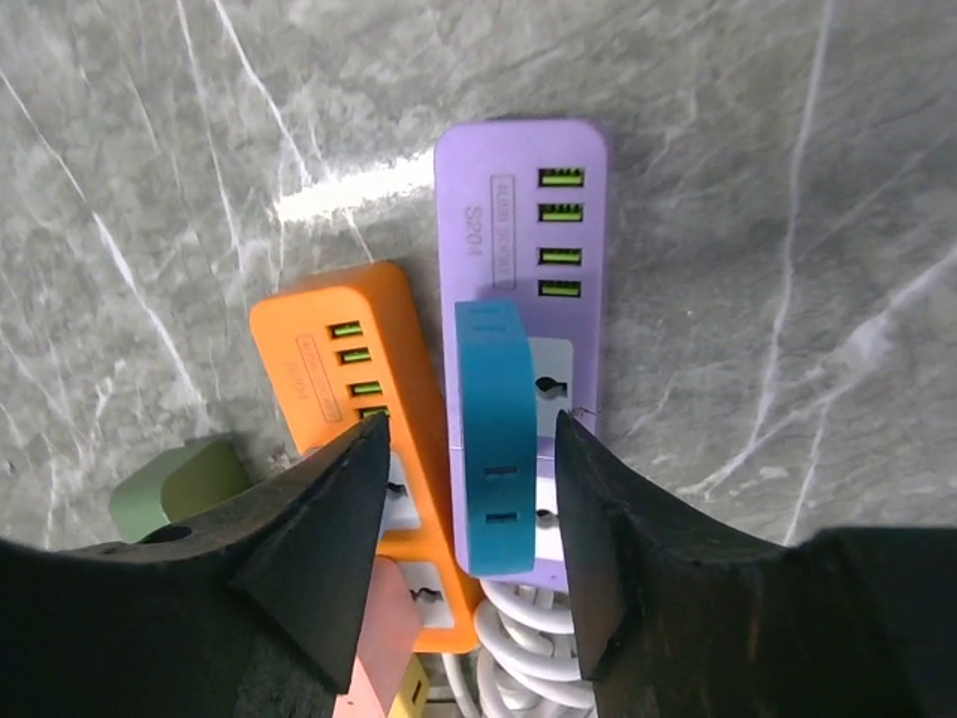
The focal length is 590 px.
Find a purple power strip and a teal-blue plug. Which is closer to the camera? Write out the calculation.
Purple power strip: pixel (524, 196), depth ≈ 16.3 cm
Teal-blue plug: pixel (494, 434), depth ≈ 13.5 cm
Comparison: 13.5 < 16.3
Closer to the camera: teal-blue plug
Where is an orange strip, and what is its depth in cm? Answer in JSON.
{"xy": [322, 344], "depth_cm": 19.8}
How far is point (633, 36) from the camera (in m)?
0.17
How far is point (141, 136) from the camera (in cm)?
21.9
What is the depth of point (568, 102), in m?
0.18
